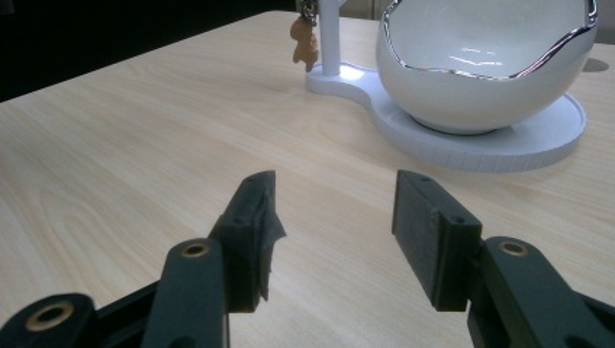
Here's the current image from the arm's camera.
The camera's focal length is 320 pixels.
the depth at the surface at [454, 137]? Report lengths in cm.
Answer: 23.5 centimeters.
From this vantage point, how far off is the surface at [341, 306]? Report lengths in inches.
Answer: 6.2 inches.
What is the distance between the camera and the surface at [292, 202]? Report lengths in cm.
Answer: 21.7 centimeters.
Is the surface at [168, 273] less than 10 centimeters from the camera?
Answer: Yes.
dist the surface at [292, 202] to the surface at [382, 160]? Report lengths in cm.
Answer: 7.9 centimeters.
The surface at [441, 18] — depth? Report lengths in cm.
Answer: 25.6 centimeters.
